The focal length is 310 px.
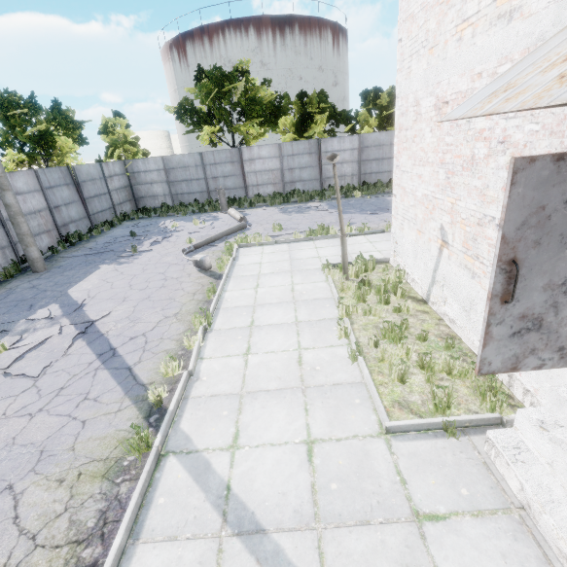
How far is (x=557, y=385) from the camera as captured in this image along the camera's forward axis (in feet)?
11.4

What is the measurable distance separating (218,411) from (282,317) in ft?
9.20

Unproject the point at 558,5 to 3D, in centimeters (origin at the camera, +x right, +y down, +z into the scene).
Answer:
(284, -288, 312)

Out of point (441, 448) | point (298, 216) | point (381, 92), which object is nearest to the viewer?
point (441, 448)

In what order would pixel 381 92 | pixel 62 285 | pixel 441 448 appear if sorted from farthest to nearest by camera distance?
pixel 381 92 → pixel 62 285 → pixel 441 448

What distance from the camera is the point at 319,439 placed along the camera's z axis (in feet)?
13.8

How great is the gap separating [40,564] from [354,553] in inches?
124

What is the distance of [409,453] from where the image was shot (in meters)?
3.90

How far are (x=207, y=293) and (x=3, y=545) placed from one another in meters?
5.66

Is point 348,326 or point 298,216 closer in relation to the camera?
point 348,326

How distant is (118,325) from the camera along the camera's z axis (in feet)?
25.0

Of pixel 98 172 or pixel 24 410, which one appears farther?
pixel 98 172

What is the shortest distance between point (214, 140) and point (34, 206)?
52.4ft

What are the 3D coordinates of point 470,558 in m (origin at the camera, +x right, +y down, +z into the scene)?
(1.71, 2.51, 2.94)

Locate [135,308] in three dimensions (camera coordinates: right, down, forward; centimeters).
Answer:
(-396, 66, 836)

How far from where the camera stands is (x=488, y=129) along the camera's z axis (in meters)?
4.39

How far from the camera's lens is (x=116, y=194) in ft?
69.9

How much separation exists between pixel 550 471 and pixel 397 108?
7.59m

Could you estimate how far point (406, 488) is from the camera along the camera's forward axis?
139 inches

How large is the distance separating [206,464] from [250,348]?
2.41 meters

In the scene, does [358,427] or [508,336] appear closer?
[508,336]

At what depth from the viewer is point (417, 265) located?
7.40 m

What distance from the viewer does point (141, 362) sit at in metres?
6.16
